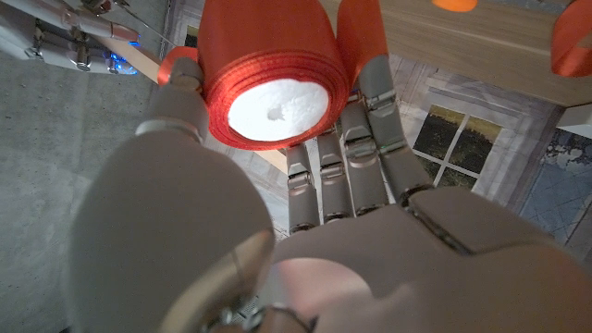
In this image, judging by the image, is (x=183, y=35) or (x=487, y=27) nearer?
(x=487, y=27)

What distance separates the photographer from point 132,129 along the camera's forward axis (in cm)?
93.3

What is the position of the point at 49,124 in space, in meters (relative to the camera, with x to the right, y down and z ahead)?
(-0.809, -0.146, 0.688)

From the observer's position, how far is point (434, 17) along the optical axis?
1.249 ft

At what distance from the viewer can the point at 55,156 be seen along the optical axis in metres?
0.734

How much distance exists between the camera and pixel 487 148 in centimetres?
51.8

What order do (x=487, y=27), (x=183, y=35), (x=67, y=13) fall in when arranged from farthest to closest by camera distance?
1. (x=183, y=35)
2. (x=487, y=27)
3. (x=67, y=13)

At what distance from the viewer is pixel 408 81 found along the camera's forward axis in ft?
1.857

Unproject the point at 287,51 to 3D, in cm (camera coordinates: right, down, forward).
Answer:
(-0.2, -4.4, 8.1)

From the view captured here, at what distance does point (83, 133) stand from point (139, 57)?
748 millimetres

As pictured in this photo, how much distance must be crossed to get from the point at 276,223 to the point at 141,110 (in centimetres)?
78.6

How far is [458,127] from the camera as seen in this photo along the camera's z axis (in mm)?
534

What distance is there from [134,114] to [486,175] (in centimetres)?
127.5

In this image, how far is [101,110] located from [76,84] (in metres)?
0.108

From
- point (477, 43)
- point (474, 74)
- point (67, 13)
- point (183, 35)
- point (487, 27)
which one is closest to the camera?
point (67, 13)

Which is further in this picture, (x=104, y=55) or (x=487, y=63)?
(x=487, y=63)

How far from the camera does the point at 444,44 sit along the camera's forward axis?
1.451 ft

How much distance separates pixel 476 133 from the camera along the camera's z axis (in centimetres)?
52.4

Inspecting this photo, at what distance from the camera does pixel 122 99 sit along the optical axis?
851 mm

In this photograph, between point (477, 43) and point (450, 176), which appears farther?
point (450, 176)

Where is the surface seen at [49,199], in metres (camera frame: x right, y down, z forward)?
(-0.900, 0.094, 0.766)

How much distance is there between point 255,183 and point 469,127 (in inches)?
25.06

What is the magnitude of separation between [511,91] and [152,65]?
0.766m
